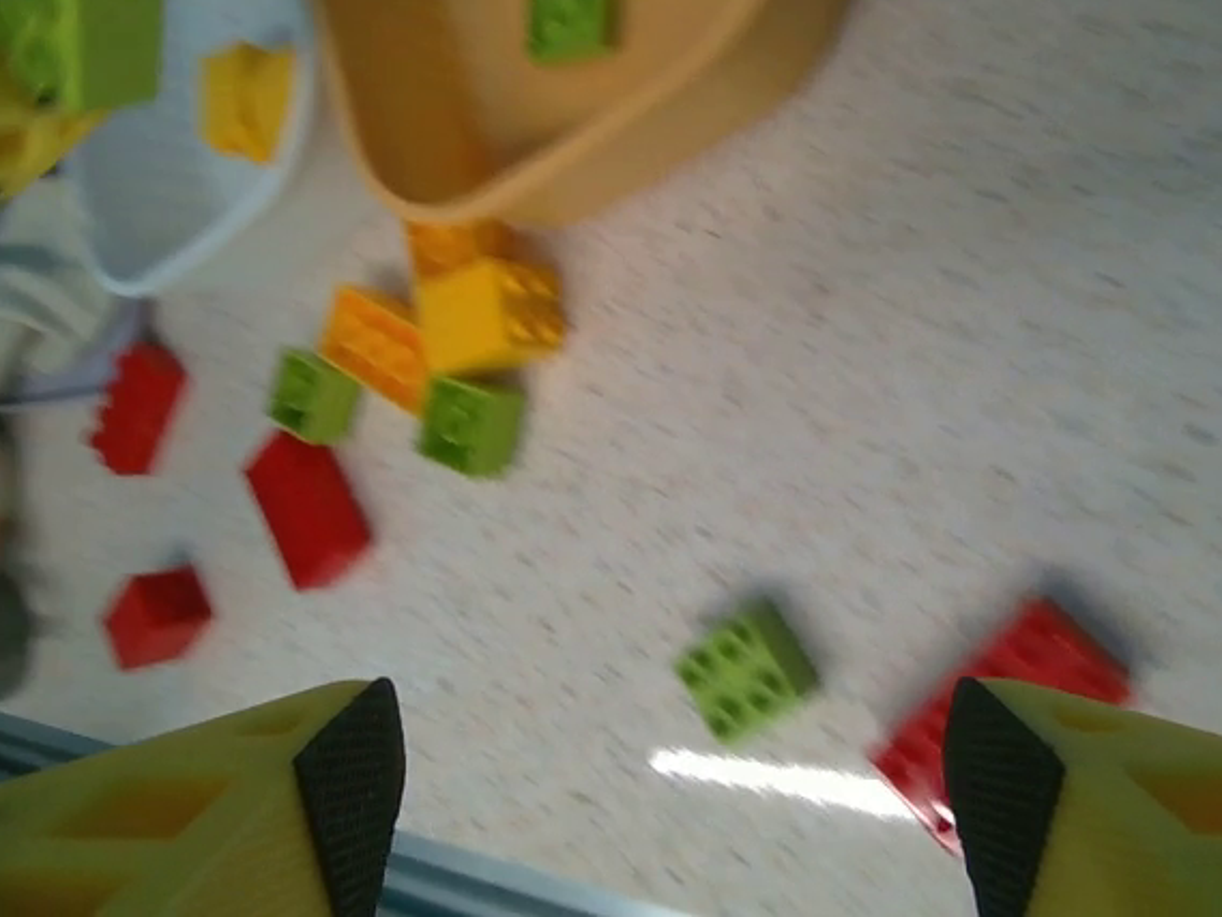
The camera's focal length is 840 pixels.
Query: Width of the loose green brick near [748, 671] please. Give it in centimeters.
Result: 3.6cm wide.
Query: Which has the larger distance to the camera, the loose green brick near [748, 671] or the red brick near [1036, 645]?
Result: My answer is the loose green brick.
